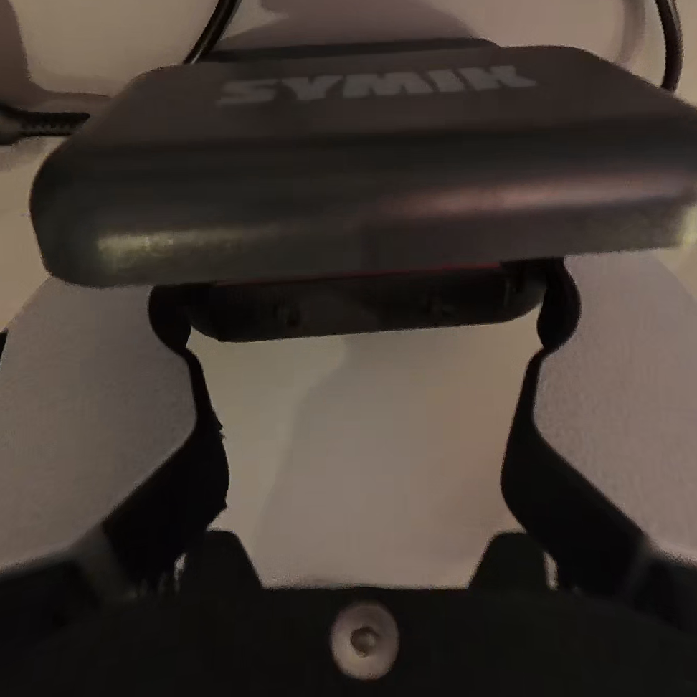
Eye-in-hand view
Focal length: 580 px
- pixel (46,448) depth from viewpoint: 0.075 m
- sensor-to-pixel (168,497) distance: 0.073 m
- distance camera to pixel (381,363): 0.213 m
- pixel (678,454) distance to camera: 0.072 m
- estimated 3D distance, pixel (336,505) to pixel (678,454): 0.228 m
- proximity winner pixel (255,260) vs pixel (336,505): Pixel (255,260)
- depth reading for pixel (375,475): 0.271 m
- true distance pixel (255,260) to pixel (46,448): 0.038 m
